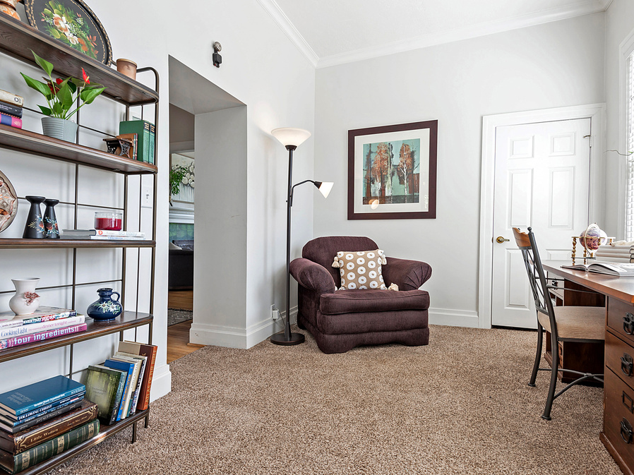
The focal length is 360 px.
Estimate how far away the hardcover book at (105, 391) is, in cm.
145.9
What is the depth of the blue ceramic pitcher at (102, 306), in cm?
147.4
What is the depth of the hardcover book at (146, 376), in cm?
156.1
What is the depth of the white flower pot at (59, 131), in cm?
128.2
